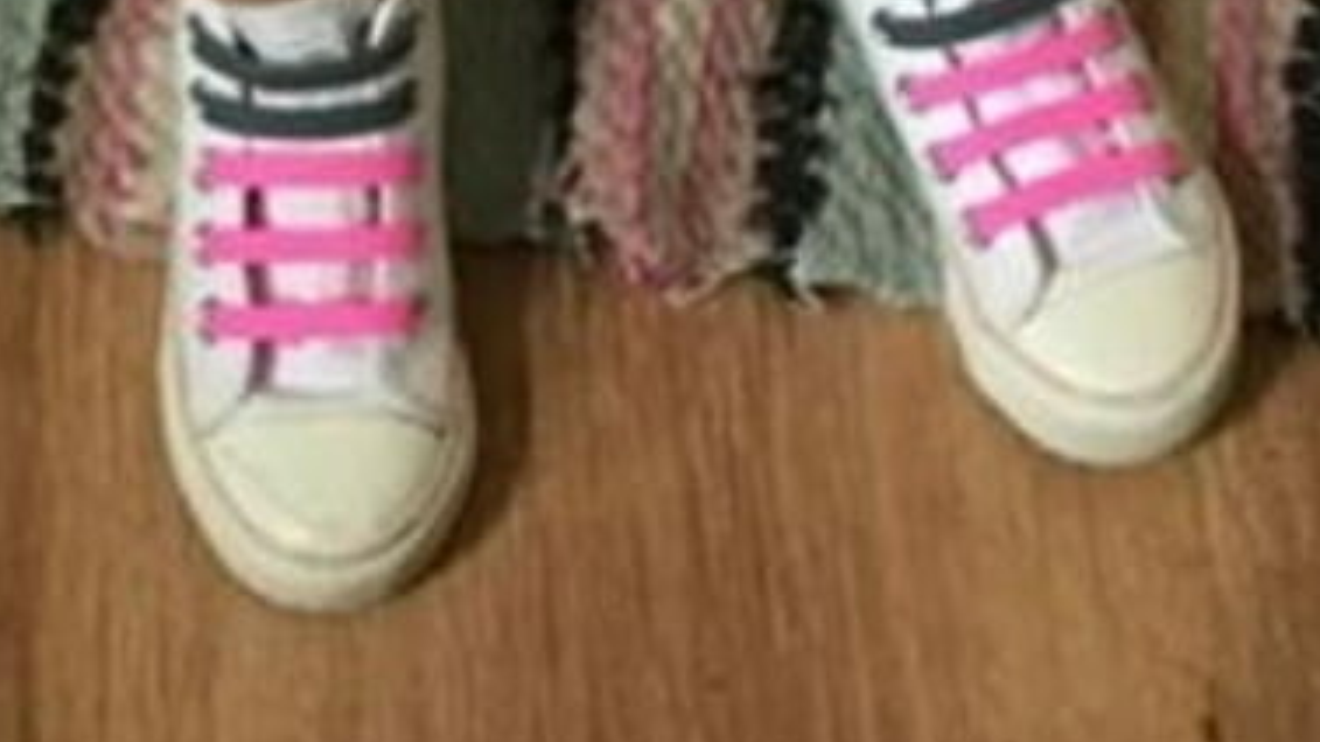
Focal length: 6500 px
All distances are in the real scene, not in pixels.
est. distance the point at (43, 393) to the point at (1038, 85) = 0.2 meters
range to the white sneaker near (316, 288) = 1.4 meters
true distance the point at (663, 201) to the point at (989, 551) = 0.1 meters
